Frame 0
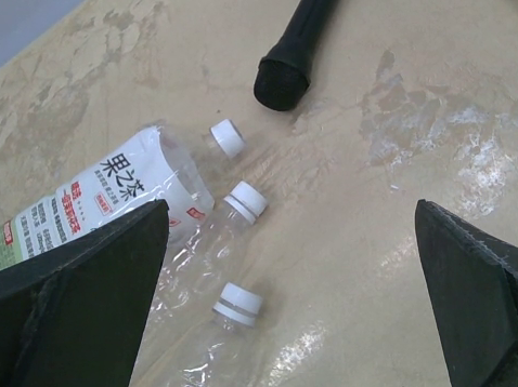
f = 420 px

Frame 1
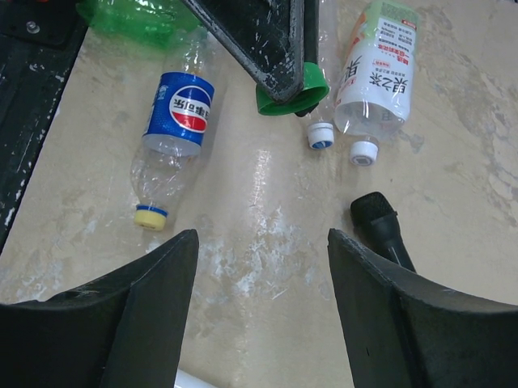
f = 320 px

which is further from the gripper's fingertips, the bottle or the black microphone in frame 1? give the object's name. the bottle
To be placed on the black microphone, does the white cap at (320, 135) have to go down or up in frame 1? down
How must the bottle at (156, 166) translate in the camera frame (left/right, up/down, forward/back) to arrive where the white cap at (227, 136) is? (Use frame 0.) right: 0.050 m / up: 0.022 m / forward: 0.022 m
